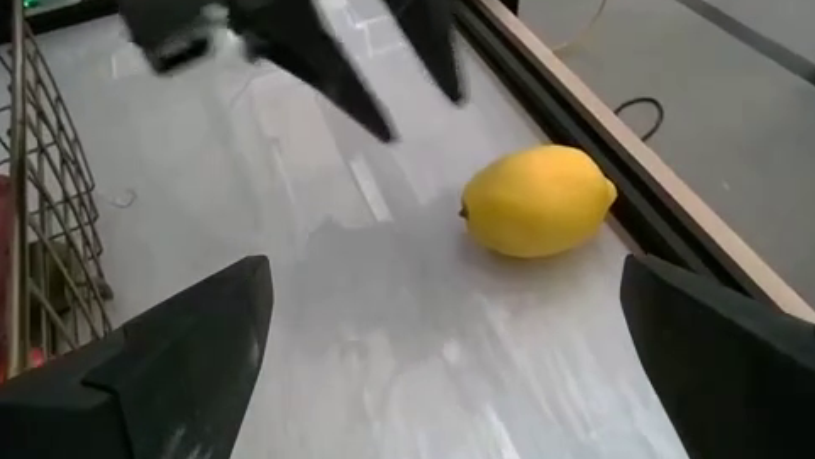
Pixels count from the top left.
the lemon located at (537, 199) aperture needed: 67 mm
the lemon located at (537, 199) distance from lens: 245 mm
